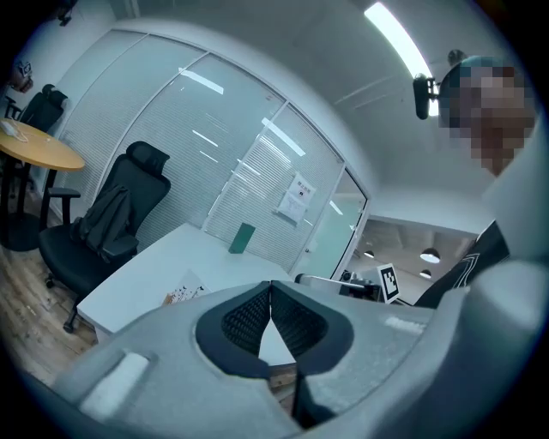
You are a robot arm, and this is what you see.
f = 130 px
(1) Along the viewing direction, how far away is point (261, 111)? Reply in plain English.
Solution: The depth is 1.12 m.
(2) Guess how far the holder near (183, 294) is from the lens. Reply in plain English.
Solution: It's roughly 0.24 m from the lens.
(3) Distance of point (220, 231) from the lens? Reply in plain English.
Solution: Depth: 1.13 m.
(4) Please tell me the depth of point (367, 262) as seen from the camera. Reply in plain English.
Solution: Around 5.14 m.
(5) Depth reading at point (358, 241)? Reply in plain English.
Solution: Its depth is about 2.04 m.
